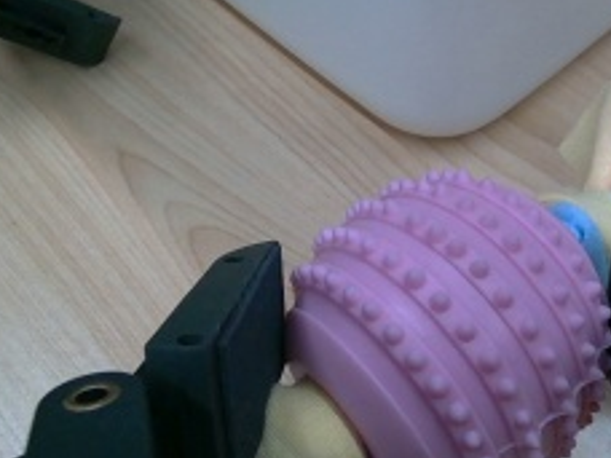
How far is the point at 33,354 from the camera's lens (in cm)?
18.9

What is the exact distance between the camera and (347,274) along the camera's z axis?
0.087 m

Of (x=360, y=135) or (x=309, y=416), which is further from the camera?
(x=360, y=135)

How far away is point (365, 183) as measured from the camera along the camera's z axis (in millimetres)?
205

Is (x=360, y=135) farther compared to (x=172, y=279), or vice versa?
(x=360, y=135)

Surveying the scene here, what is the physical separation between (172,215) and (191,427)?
14.4 cm

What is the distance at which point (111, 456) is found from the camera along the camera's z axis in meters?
0.060

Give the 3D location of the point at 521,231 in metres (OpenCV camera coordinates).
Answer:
(0.033, 0.000, 0.085)

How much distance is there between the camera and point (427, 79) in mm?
180

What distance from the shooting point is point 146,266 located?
0.201 m

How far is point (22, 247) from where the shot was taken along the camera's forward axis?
0.694ft

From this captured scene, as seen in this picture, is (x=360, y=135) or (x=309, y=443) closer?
(x=309, y=443)

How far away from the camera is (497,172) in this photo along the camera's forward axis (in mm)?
200

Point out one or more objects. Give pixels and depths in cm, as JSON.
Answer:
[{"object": "pink knobbly ball toy", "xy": [454, 333], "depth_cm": 7.7}]

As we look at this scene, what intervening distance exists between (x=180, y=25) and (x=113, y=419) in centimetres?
22.4

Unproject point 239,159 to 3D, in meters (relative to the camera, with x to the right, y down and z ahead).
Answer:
(-0.023, -0.025, 0.219)

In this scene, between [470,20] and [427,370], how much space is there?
11.8 centimetres

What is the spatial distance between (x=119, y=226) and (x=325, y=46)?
0.093 metres
